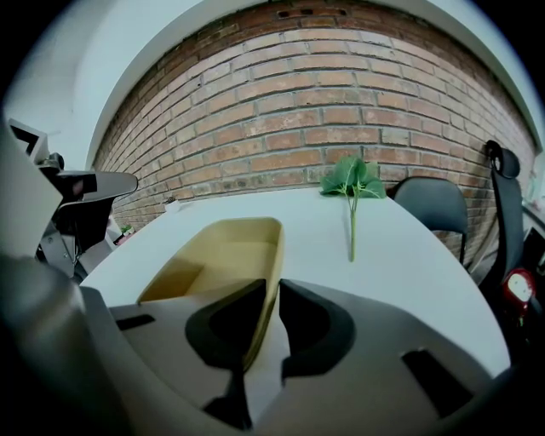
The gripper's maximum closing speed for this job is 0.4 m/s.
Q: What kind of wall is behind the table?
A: The wall behind the table is made of exposed brick.
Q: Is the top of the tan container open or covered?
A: The top of the tan container is open.
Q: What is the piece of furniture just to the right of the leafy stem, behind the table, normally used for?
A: It is a chair, which is normally used for sitting on.
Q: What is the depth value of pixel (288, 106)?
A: 11.7 inches
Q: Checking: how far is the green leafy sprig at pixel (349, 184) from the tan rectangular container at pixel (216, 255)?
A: 11.5 inches
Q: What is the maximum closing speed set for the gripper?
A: 0.4 m/s
